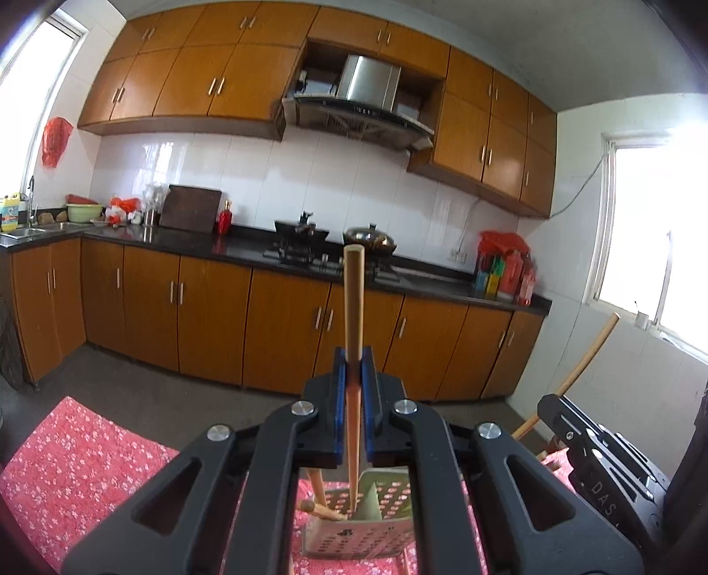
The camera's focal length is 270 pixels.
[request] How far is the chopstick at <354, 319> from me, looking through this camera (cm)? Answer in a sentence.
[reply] The chopstick at <354, 319> sits 10 cm from the camera.
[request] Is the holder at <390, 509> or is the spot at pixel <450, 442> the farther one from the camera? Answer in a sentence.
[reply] Between the holder at <390, 509> and the spot at pixel <450, 442>, the more distant from the lens is the holder at <390, 509>.
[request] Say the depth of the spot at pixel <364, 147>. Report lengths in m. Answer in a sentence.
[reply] In this image, the depth of the spot at pixel <364, 147> is roughly 1.65 m.
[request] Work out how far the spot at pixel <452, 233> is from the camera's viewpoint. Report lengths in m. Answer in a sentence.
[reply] The estimated depth of the spot at pixel <452, 233> from the camera is 1.90 m.
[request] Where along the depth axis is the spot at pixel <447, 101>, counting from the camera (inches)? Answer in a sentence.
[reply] The range from the camera to the spot at pixel <447, 101> is 51 in.
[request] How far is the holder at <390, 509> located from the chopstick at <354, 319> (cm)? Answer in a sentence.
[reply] Between the holder at <390, 509> and the chopstick at <354, 319>, the distance is 27 cm.
